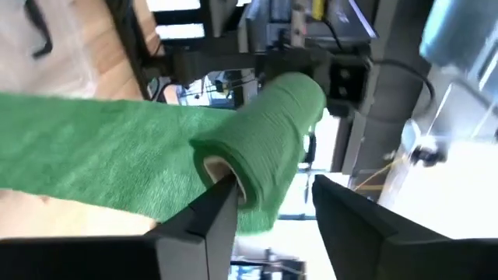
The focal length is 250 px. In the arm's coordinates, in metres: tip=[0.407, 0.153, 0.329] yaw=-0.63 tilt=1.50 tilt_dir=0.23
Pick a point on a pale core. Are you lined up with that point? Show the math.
Pale core: pixel (220, 165)
Going straight down, the gripper lands at: (264, 184)
Gap right in the image ≈ -0.003 m
Gap up in the image ≈ 0.008 m
Image right, in the arm's axes = (cos(yaw), sin(yaw)) = (cos(-0.63), sin(-0.63)) = (0.808, -0.589)
Image up, in the arm's axes = (-sin(yaw), cos(yaw)) = (0.589, 0.808)
Move = gap right · image right + gap up · image up = -0.003 · (0.808, -0.589) + 0.008 · (0.589, 0.808) = (0.002, 0.008) m
Target = tip + move = (0.407, 0.153) + (0.002, 0.008) = (0.409, 0.161) m
Distance to move = √(0.002² + 0.008²) = 0.008 m
Lined up (within 0.02 m)? 0.008 < 0.02, so yes
